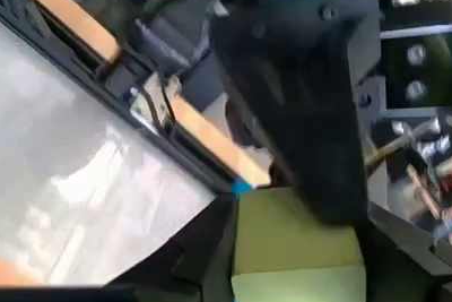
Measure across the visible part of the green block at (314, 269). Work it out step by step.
Actual span ≈ 2.9 cm
Edges: (233, 269), (364, 269)
Span in pixels = 364 - 233 = 131 px
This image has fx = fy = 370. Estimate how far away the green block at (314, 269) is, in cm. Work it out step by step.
Distance from the camera = focal length · actual span / span in pixels = 370 · 2.9 / 131 = 8.2 cm
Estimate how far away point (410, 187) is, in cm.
352.2
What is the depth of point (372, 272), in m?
0.081
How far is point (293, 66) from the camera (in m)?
0.129
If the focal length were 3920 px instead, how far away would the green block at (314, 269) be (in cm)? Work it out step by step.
Distance from the camera = focal length · actual span / span in pixels = 3920 · 2.9 / 131 = 86.8 cm
